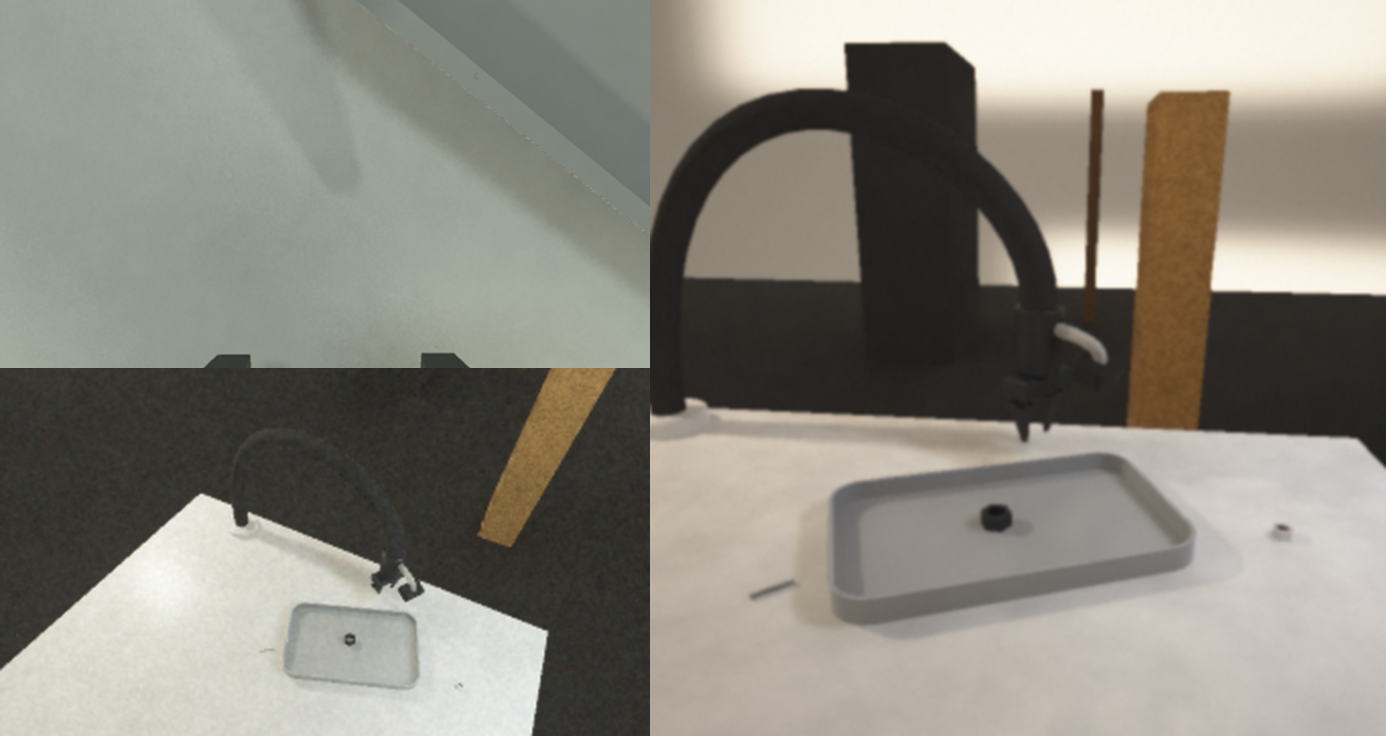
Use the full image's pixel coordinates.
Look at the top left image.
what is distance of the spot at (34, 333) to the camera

It's roughly 0.125 metres from the lens.

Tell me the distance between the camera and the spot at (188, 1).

The depth is 0.098 metres.

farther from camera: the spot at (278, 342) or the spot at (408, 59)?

The farther one is the spot at (278, 342).

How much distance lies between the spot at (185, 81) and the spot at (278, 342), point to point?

My estimate is 0.066 metres.

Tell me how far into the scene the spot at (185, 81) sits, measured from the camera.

About 0.103 metres.

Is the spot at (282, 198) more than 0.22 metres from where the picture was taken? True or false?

false

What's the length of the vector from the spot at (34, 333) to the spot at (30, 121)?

Somewhere around 0.054 metres.

